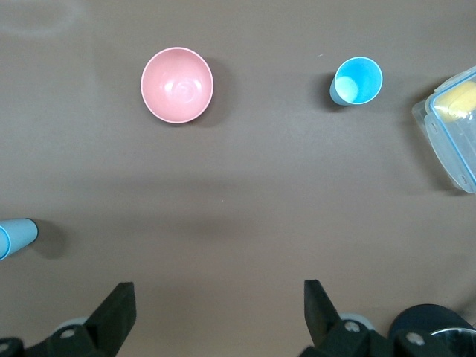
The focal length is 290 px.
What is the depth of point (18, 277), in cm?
64.4
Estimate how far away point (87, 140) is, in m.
0.60
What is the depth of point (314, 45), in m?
0.54
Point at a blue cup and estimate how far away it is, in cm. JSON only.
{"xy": [358, 81], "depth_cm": 53.0}
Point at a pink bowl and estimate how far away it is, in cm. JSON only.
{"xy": [177, 79], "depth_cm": 55.2}
